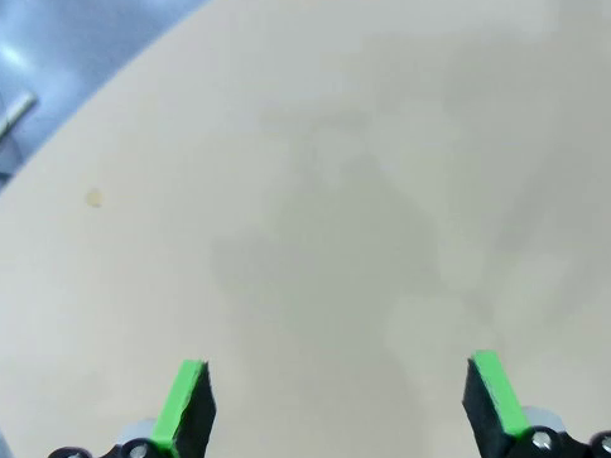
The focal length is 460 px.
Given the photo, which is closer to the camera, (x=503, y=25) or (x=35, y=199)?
(x=503, y=25)

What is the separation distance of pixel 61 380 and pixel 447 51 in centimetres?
45.0

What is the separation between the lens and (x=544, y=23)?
329 millimetres

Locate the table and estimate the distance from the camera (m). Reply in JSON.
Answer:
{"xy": [379, 159], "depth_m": 0.341}

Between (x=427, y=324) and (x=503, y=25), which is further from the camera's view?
(x=503, y=25)

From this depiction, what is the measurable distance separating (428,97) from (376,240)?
12.0 cm

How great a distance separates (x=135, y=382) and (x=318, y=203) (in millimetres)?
214

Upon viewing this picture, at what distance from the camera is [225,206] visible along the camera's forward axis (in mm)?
362

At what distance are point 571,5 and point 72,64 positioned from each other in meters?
1.82

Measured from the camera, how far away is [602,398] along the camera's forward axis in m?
0.27

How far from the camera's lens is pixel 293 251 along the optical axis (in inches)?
13.52

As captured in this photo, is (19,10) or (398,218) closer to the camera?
(398,218)

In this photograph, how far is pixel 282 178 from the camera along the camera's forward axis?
0.35 m

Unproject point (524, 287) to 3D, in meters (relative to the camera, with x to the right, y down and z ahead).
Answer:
(0.156, 0.041, 0.301)

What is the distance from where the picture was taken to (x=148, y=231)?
37.5 cm

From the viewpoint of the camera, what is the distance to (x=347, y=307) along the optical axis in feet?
1.07

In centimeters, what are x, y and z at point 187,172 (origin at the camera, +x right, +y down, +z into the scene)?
(-9.9, -4.8, 37.6)

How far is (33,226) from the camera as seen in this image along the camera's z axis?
409 mm
